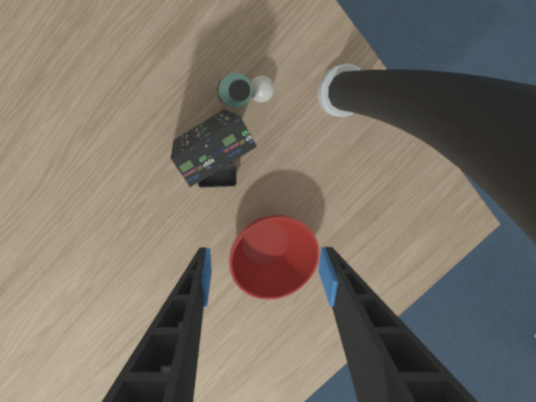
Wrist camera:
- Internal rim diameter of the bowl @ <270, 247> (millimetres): 164
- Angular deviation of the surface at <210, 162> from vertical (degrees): 90
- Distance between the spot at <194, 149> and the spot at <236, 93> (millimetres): 105
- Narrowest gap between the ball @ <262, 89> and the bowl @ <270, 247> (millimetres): 200
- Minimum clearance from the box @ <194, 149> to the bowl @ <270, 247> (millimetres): 140
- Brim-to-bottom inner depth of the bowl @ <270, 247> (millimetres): 71
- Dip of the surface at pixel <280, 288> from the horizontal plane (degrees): 75
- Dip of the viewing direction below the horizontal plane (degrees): 66
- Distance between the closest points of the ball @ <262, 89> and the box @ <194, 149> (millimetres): 49
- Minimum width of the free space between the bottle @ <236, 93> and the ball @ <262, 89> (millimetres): 8
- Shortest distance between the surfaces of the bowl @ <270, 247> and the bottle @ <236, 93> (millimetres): 198
